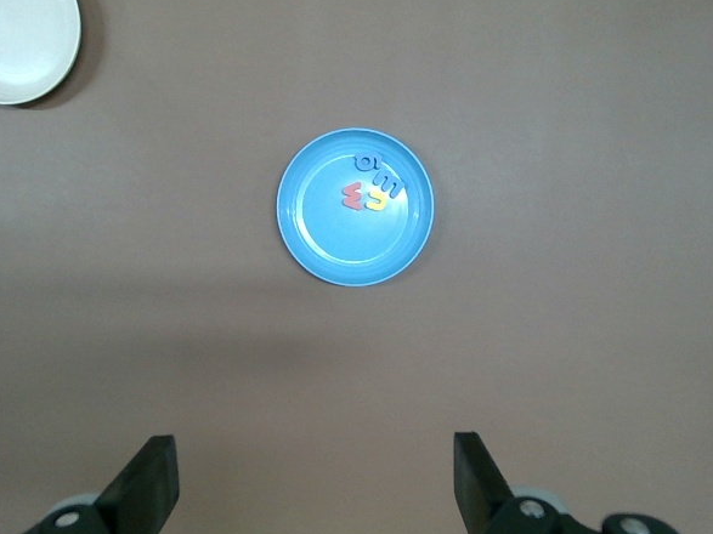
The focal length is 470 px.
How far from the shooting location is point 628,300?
622 millimetres

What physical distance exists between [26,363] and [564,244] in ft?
2.449

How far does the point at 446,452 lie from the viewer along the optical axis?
2.101 ft

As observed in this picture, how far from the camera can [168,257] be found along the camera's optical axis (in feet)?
2.034

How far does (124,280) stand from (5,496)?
14.60 inches

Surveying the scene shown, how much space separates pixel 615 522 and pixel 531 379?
0.572 meters

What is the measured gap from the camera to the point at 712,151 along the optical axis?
0.601m

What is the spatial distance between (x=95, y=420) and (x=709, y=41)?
0.943m

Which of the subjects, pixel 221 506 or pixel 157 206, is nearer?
pixel 157 206

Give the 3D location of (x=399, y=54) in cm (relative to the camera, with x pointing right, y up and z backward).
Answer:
(5.4, 27.0, -59.5)

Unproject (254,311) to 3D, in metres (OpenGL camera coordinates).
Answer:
(-0.136, -0.059, -0.626)

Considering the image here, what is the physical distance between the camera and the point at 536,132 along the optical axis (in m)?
0.602

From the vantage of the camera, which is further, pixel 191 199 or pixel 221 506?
pixel 221 506

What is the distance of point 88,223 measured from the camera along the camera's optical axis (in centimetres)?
61.6

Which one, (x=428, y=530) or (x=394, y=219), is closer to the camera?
(x=394, y=219)

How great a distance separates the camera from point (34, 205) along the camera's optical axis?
614mm

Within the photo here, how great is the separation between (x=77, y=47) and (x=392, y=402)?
605mm

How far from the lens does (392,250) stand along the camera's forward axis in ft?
2.007

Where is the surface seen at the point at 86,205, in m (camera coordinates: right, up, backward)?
(-0.358, 0.081, -0.613)

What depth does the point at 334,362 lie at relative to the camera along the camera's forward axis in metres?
0.630

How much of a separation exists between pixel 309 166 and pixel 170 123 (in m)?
0.190
